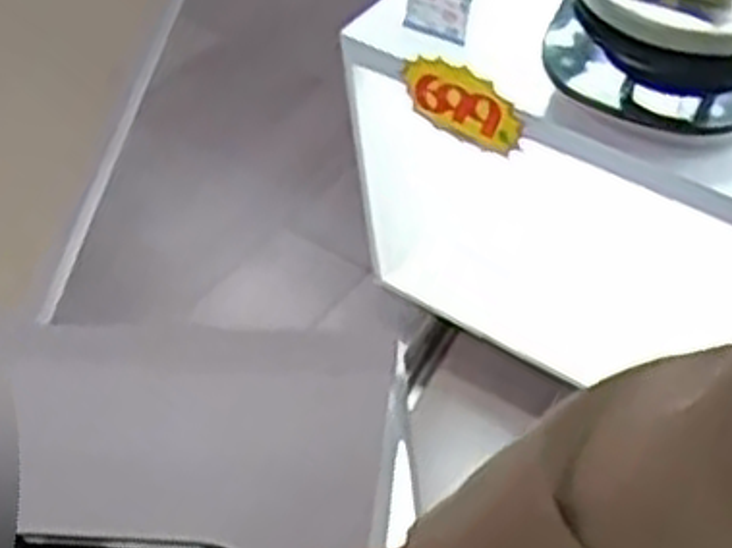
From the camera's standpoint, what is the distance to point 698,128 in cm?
128.5

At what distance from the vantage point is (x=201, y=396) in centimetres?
60.6

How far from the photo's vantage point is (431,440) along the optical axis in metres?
1.859

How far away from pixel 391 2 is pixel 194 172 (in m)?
0.616

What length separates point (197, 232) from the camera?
2.053 meters

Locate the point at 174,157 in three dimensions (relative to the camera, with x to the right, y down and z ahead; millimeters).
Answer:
(-302, -186, 2043)

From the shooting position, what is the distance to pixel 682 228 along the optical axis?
4.563ft

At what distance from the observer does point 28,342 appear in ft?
1.999

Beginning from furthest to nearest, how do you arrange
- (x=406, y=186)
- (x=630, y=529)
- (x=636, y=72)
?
(x=406, y=186)
(x=636, y=72)
(x=630, y=529)

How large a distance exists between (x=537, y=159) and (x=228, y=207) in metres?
0.726

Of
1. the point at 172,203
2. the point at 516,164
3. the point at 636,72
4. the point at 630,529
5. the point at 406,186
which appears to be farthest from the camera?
the point at 172,203

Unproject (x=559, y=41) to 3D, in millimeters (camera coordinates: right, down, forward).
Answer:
(212, -256, 1380)

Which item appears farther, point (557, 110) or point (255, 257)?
point (255, 257)

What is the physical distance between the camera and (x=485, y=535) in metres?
0.411

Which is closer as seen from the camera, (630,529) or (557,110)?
(630,529)

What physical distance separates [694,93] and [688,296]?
10.97 inches

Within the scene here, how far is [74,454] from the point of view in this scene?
0.604m

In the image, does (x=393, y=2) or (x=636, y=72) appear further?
(x=393, y=2)

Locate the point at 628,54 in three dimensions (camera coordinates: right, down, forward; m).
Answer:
(0.281, -0.235, 1.338)

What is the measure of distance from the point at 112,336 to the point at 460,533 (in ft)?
0.845

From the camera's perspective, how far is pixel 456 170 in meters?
1.557

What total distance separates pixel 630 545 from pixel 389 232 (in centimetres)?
134.0

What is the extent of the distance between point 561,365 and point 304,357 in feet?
3.680
